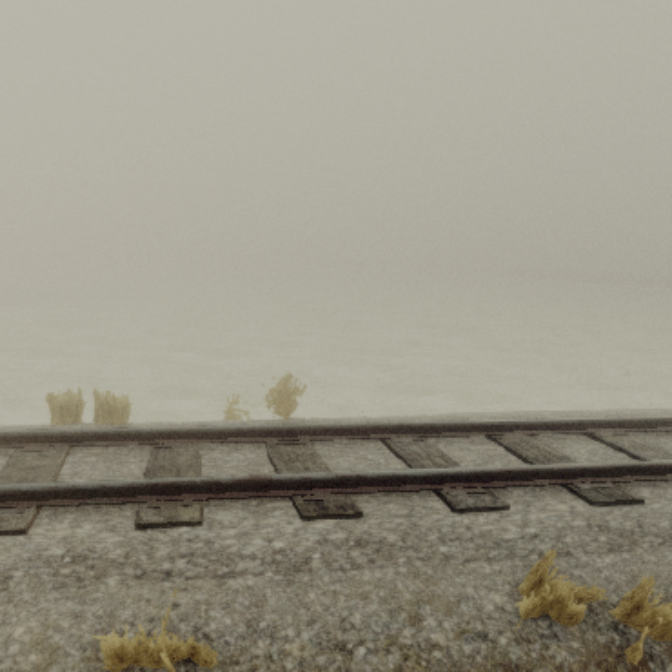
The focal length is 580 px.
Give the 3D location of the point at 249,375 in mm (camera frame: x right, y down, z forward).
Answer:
(-2481, 1164, 16289)

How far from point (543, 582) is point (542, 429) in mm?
3873

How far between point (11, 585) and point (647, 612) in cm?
447

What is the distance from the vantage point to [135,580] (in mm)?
4051

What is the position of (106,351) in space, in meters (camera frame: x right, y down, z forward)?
(-7.48, 0.55, 18.27)

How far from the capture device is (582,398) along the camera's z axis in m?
15.6

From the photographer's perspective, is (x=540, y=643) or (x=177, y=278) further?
(x=177, y=278)

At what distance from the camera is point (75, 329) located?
842 inches

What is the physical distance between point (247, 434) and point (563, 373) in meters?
14.5

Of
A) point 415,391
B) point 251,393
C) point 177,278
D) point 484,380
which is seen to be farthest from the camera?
point 177,278

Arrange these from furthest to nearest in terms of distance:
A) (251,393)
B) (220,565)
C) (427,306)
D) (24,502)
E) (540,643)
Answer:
(427,306) → (251,393) → (24,502) → (220,565) → (540,643)

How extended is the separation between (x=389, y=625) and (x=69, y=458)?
394cm

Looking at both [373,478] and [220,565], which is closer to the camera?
[220,565]

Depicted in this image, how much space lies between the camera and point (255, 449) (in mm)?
6617

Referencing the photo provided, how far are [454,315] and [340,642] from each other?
96.7 feet

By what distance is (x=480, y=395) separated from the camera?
15404 millimetres

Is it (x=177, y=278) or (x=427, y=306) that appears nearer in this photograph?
(x=427, y=306)

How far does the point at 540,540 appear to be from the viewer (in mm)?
5057

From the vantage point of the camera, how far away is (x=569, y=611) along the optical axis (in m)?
3.95

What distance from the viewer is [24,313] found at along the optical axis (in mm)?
23959

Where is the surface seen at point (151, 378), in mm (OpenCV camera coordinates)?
(-4998, 1193, 15245)
